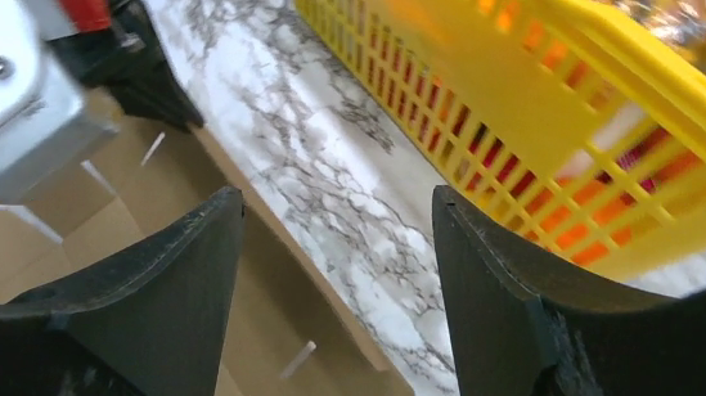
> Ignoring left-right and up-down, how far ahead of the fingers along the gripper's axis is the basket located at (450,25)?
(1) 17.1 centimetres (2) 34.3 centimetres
1
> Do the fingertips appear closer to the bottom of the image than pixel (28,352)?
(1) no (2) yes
1
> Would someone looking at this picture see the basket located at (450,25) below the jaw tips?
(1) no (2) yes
1
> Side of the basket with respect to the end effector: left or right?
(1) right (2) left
1
